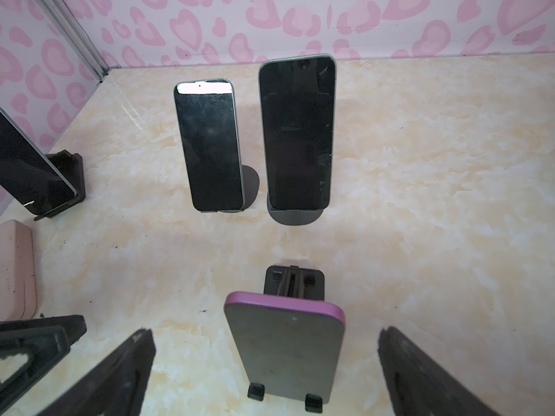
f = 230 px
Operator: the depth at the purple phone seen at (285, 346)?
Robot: I'd say 15.4 cm.
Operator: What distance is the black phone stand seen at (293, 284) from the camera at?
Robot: That's 24.2 cm.
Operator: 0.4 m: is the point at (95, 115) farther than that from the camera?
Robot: yes
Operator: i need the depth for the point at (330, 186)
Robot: Maybe 26.0 cm.
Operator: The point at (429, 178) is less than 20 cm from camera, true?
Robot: no
